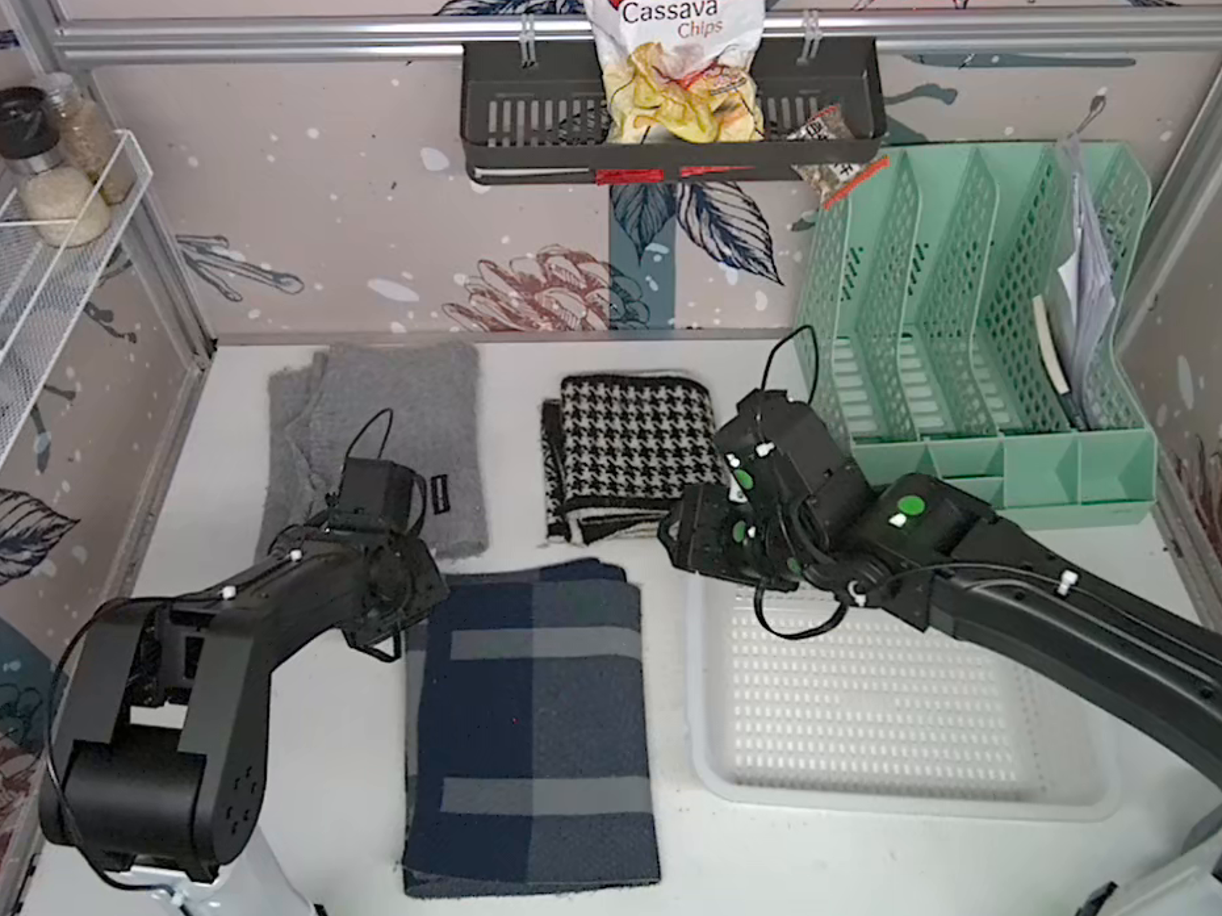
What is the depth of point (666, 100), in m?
0.885
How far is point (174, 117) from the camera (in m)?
1.063
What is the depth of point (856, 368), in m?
1.200
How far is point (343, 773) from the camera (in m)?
0.877
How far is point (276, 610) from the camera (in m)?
0.567
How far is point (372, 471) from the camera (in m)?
0.797
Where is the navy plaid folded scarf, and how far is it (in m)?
(532, 777), 0.857 m
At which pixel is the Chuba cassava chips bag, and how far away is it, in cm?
(682, 51), 86.6 cm
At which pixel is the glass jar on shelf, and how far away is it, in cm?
(84, 136), 86.5 cm
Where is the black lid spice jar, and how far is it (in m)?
(24, 125), 0.793 m
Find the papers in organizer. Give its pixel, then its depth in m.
(1072, 323), 0.942 m
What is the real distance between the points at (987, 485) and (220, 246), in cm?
94.3
